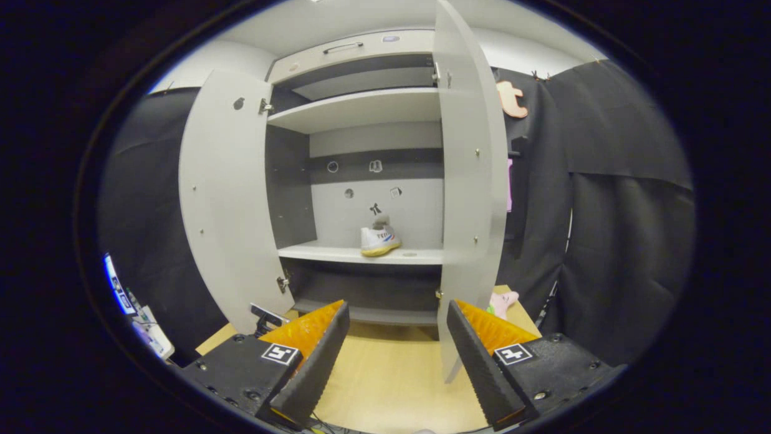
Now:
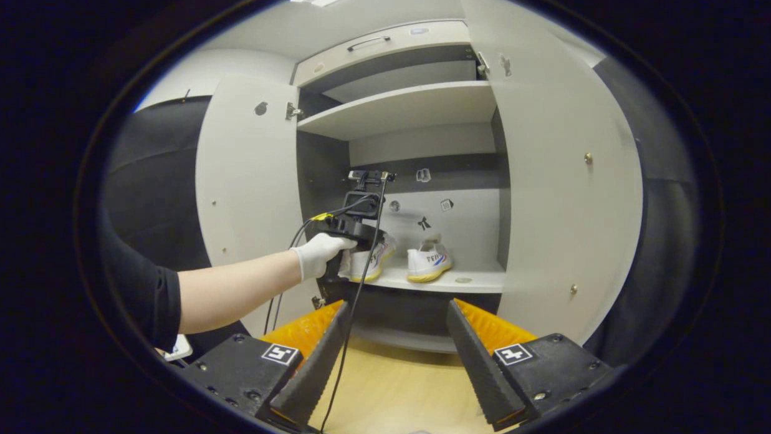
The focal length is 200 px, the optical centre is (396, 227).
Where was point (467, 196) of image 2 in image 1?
[413, 184]
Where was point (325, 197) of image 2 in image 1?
[287, 185]
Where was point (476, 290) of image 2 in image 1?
[421, 262]
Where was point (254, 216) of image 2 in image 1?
[229, 201]
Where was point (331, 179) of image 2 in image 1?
[293, 168]
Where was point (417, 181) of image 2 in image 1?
[370, 171]
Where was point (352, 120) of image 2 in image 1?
[317, 116]
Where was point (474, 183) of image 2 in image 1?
[419, 173]
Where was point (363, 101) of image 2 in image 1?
[328, 102]
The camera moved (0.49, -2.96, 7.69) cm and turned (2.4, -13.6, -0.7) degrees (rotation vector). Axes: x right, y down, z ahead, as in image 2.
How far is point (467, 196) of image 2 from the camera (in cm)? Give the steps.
Match in image 1: (413, 184)
Lens distortion: small
With the camera's turn undone = (413, 184) rotated by (-2.4, 13.6, 0.7) degrees = (463, 191)
Parallax in y = 191 - 196 = -5 px, too small to triangulate
Depth by eye ~ 57.0 cm
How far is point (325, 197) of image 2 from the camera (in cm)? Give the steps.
Match in image 1: (287, 185)
Lens distortion: too large to triangulate
Depth by eye ~ 56.4 cm
